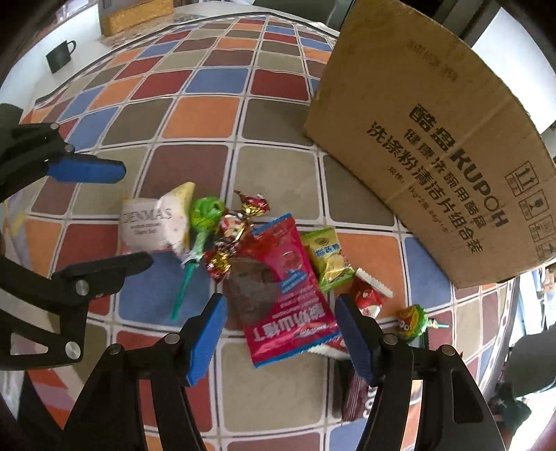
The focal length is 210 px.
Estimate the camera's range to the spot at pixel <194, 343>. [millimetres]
72 mm

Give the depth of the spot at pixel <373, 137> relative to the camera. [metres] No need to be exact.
0.13 m

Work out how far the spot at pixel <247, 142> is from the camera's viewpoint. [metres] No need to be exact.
0.17 m

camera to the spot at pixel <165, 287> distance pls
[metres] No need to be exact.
0.12 m

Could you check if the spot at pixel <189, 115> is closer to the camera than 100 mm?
no

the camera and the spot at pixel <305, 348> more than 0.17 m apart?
no

